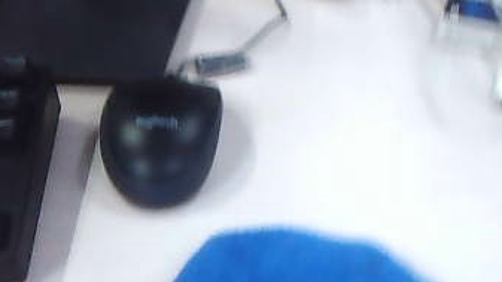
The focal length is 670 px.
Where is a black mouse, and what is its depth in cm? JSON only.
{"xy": [160, 136], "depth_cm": 33.4}
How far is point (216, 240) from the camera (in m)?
0.279
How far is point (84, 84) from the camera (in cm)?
42.0
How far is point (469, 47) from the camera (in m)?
0.512
